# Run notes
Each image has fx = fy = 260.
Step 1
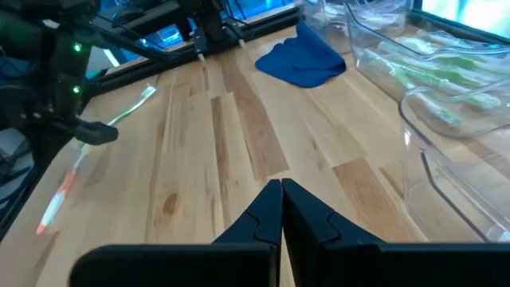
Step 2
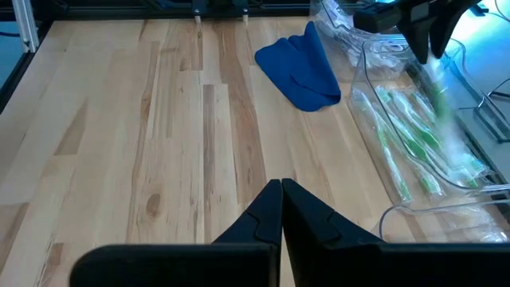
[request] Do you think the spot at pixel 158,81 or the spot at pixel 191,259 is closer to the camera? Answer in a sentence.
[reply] Depth-wise, of the spot at pixel 158,81 and the spot at pixel 191,259, the nearer is the spot at pixel 191,259.
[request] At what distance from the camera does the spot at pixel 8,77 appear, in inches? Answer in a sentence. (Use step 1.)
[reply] The depth at the spot at pixel 8,77 is 12.3 inches.
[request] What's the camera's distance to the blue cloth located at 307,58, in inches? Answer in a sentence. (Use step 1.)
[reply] The camera is separated from the blue cloth located at 307,58 by 19.2 inches.
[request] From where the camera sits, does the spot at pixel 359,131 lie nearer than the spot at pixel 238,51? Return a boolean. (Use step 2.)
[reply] true
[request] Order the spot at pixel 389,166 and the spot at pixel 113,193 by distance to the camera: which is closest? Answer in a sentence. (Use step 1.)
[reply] Between the spot at pixel 389,166 and the spot at pixel 113,193, the one that comes first in depth is the spot at pixel 389,166.
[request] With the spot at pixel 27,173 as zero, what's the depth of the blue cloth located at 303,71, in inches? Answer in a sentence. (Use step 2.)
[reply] The depth of the blue cloth located at 303,71 exceeds that of the spot at pixel 27,173 by 5.7 inches.
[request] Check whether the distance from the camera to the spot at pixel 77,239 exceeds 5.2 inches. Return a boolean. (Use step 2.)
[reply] true
